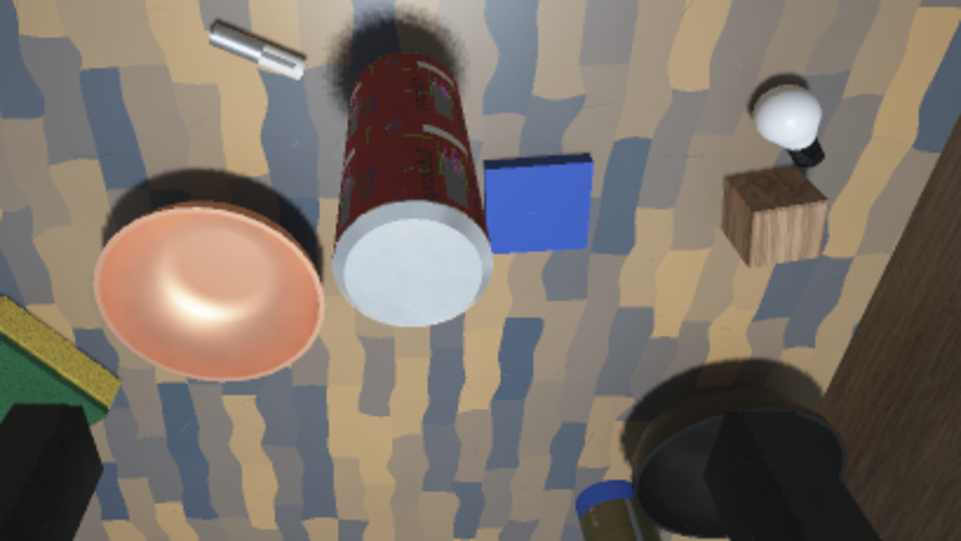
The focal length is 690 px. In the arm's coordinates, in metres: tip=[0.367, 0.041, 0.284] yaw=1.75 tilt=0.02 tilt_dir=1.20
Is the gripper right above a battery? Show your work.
Battery: at (257, 50)
Spot straight below the gripper: (394, 14)
Offset right in the image ≈ -0.063 m
Offset up in the image ≈ -0.014 m
Image right, in the arm's axes = (cos(yaw), sin(yaw)) = (cos(1.75), sin(1.75)) = (-0.178, 0.984)
Image up, in the arm's axes = (-sin(yaw), cos(yaw)) = (-0.984, -0.178)
Move = offset right × image right + offset up × image up = -0.063 × (-0.178, 0.984) + (-0.014) × (-0.984, -0.178) = (0.025, -0.059) m
Target = tip + move = (0.367, 0.041) + (0.025, -0.059) = (0.392, -0.018) m
Length of the move = √(0.025² + (-0.059)²) = 0.064 m
Lined up (within 0.02 m)? 0.064 ≥ 0.02, so no
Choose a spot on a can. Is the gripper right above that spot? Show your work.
Can: at (410, 198)
Spot straight below the gripper: (394, 14)
Offset right in the image ≈ 0.004 m
Offset up in the image ≈ -0.017 m
Image right, in the arm's axes = (cos(yaw), sin(yaw)) = (cos(1.75), sin(1.75)) = (-0.178, 0.984)
Image up, in the arm's axes = (-sin(yaw), cos(yaw)) = (-0.984, -0.178)
Move = offset right × image right + offset up × image up = 0.004 × (-0.178, 0.984) + (-0.017) × (-0.984, -0.178) = (0.016, 0.007) m
Target = tip + move = (0.367, 0.041) + (0.016, 0.007) = (0.383, 0.048) m
Length of the move = √(0.016² + 0.007²) = 0.017 m
Lined up (within 0.02 m)? 0.017 < 0.02, so yes
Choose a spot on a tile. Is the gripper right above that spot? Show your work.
Tile: at (539, 203)
Spot straight below the gripper: (394, 14)
Offset right in the image ≈ 0.076 m
Offset up in the image ≈ -0.098 m
Image right, in the arm's axes = (cos(yaw), sin(yaw)) = (cos(1.75), sin(1.75)) = (-0.178, 0.984)
Image up, in the arm's axes = (-sin(yaw), cos(yaw)) = (-0.984, -0.178)
Move = offset right × image right + offset up × image up = 0.076 × (-0.178, 0.984) + (-0.098) × (-0.984, -0.178) = (0.083, 0.092) m
Target = tip + move = (0.367, 0.041) + (0.083, 0.092) = (0.450, 0.133) m
Length of the move = √(0.083² + 0.092²) = 0.124 m
Lined up (within 0.02 m)? 0.124 ≥ 0.02, so no
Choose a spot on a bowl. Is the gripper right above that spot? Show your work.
Bowl: at (210, 292)
Spot straight below the gripper: (394, 14)
Offset right in the image ≈ -0.107 m
Offset up in the image ≈ -0.163 m
Image right, in the arm's axes = (cos(yaw), sin(yaw)) = (cos(1.75), sin(1.75)) = (-0.178, 0.984)
Image up, in the arm's axes = (-sin(yaw), cos(yaw)) = (-0.984, -0.178)
Move = offset right × image right + offset up × image up = -0.107 × (-0.178, 0.984) + (-0.163) × (-0.984, -0.178) = (0.179, -0.076) m
Target = tip + move = (0.367, 0.041) + (0.179, -0.076) = (0.546, -0.035) m
Length of the move = √(0.179² + (-0.076)²) = 0.194 m
Lined up (within 0.02 m)? 0.194 ≥ 0.02, so no
